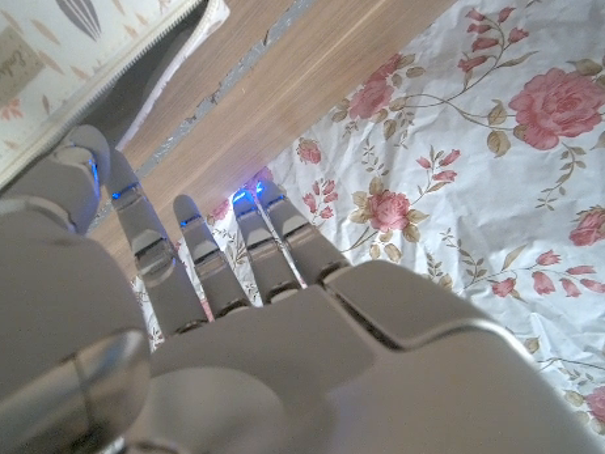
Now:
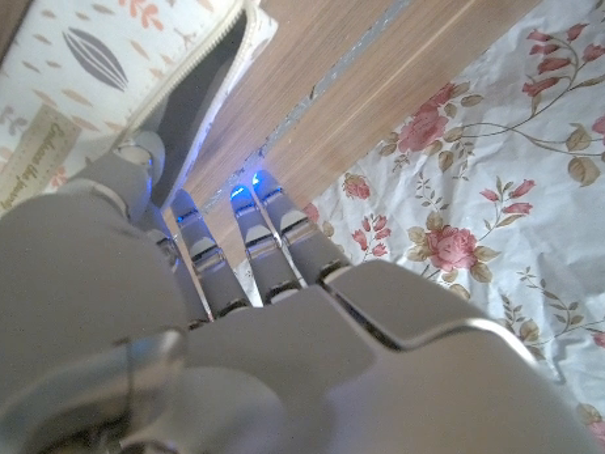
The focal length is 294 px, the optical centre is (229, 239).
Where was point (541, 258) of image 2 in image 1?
[460, 220]
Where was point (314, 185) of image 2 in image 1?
[270, 146]
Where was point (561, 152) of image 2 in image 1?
[483, 125]
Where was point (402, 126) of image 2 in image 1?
[354, 93]
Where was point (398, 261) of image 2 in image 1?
[343, 223]
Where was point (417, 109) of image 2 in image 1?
[368, 77]
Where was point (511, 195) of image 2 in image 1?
[441, 163]
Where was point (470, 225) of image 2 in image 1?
[406, 190]
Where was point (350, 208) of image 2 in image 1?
[302, 172]
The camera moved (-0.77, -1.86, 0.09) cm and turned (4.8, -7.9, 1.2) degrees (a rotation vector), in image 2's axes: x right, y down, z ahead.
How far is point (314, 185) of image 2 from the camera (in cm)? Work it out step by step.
In image 1: (270, 146)
Lens distortion: small, but non-square pixels can throw off triangulation
Depth ≈ 42.8 cm
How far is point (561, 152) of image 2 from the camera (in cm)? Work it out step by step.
In image 1: (483, 125)
Lens distortion: small, but non-square pixels can throw off triangulation
Depth ≈ 32.1 cm
